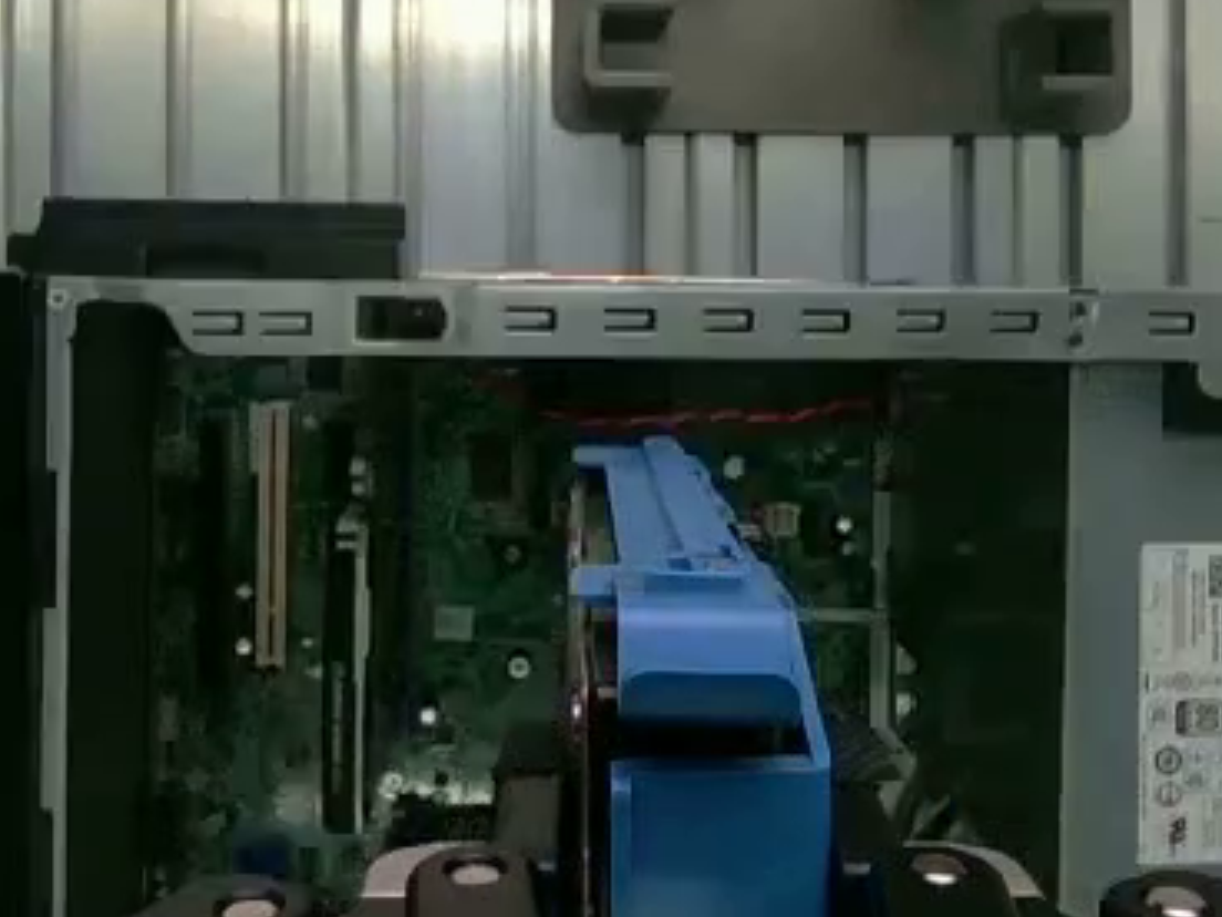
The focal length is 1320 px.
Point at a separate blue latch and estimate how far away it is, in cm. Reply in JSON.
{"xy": [718, 759], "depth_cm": 12.8}
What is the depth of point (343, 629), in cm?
38.4
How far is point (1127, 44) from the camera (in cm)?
43.8
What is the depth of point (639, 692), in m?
0.128
